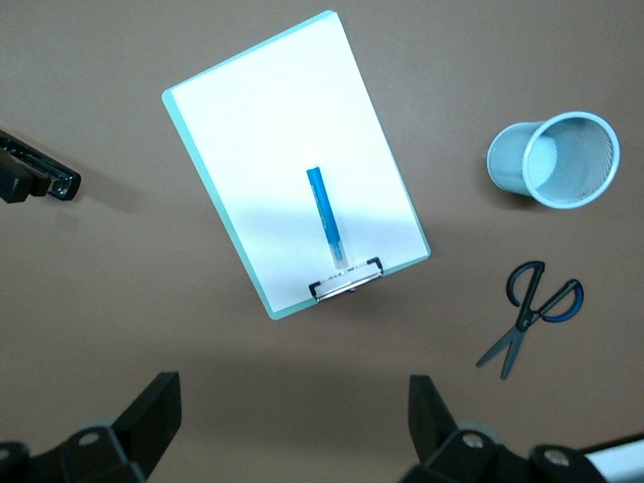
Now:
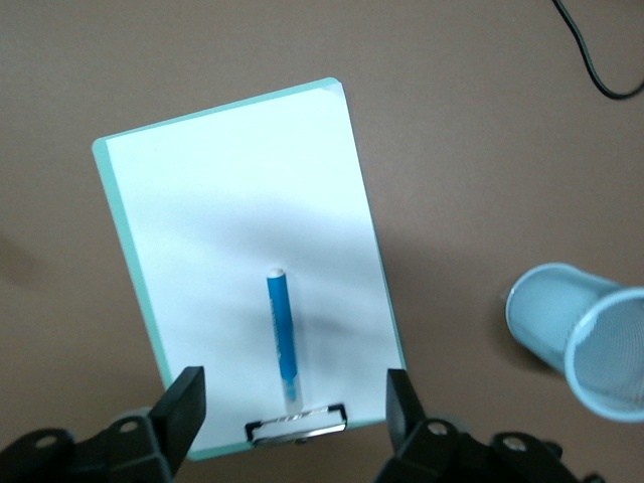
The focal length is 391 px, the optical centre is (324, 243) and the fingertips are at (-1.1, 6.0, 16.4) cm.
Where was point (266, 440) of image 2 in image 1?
[326, 294]
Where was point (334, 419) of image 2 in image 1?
[373, 269]
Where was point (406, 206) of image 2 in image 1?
[399, 99]
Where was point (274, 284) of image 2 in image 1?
[312, 174]
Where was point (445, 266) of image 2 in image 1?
[436, 140]
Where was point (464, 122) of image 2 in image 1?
[433, 25]
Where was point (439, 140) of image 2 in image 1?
[416, 43]
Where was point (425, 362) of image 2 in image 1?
[432, 216]
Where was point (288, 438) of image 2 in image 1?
[341, 290]
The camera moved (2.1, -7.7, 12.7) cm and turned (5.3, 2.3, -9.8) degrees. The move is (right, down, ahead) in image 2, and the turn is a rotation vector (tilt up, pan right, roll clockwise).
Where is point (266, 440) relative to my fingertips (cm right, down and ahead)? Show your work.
In image 1: (326, 294)
Lens distortion: small
Without the rotation = (326, 294) rotated by (-5.3, -2.3, 9.8) degrees = (298, 329)
Parallax in y = 329 - 440 = -111 px
Pixels from centre = 329 - 243 = 86 px
Depth = (focal length × move down - pixels from centre × move ahead) / parallax = (391 × (-7.7) - 86 × 12.7) / (-111) = (-3010.7 - 1092.2) / (-111) = -4102.9 / (-111) = 37.0 cm
Right of the camera ≈ -5.6 cm
Down from the camera ≈ 18.9 cm
From the fingertips = (right, down, depth) - fingertips = (-5.6, 18.9, 37.0) - (-1.1, 6.0, 16.4) = (-4.5, 12.9, 20.6) cm
Between the fingers? no
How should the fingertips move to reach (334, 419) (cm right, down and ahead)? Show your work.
In image 1: (373, 269)
Lens distortion: small
Without the rotation = (373, 269) rotated by (-5.3, -2.3, 9.8) degrees = (349, 312)
Parallax in y = 312 - 419 = -107 px
Pixels from centre = 312 - 243 = 69 px
Depth = (focal length × move down - pixels from centre × move ahead) / parallax = (391 × (-7.7) - 69 × 12.7) / (-107) = (-3010.7 - 876.3) / (-107) = -3887 / (-107) = 36.3 cm
Right of the camera = (x - centre x) × depth / focal length = (334 - 324) × 36.3 / 391 = 0.9 cm
Down from the camera = (y - centre y) × depth / focal length = (419 - 243) × 36.3 / 391 = 16.3 cm
From the fingertips = (right, down, depth) - fingertips = (0.9, 16.3, 36.3) - (-1.1, 6.0, 16.4) = (2.0, 10.3, 19.9) cm
Between the fingers? no
